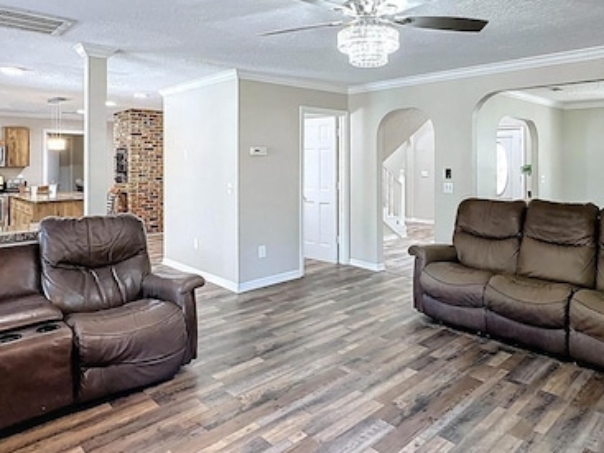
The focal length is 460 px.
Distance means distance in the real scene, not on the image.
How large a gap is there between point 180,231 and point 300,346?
129 inches

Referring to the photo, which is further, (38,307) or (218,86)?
(218,86)

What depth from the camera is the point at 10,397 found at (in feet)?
9.10

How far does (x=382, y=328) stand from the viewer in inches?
162

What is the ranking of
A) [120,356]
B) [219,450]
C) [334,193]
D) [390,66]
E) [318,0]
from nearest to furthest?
[318,0], [219,450], [120,356], [390,66], [334,193]

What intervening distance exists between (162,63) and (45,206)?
3.37 meters

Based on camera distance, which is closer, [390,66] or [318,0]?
[318,0]

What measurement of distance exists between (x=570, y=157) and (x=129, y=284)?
24.2ft

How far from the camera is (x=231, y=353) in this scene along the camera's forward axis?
12.4 feet

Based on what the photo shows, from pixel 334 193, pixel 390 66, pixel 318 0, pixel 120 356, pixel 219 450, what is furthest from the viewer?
pixel 334 193

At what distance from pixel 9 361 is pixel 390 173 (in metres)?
8.29

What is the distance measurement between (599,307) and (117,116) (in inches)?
354

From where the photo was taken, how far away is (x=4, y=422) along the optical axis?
2.77 meters

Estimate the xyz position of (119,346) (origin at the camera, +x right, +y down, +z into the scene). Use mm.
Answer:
(-1077, 696, 3056)

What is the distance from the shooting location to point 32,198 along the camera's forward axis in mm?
7211

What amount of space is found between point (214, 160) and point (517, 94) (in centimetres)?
449

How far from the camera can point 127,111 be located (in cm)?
898

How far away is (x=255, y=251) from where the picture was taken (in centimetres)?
553

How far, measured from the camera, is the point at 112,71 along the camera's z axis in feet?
17.4

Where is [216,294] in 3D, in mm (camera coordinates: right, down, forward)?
(-907, 704, 5384)

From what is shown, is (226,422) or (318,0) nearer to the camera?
(318,0)

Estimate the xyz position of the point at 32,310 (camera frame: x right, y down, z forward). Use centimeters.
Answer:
(-162, 48, 311)

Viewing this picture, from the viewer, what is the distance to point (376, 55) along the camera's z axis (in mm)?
2319
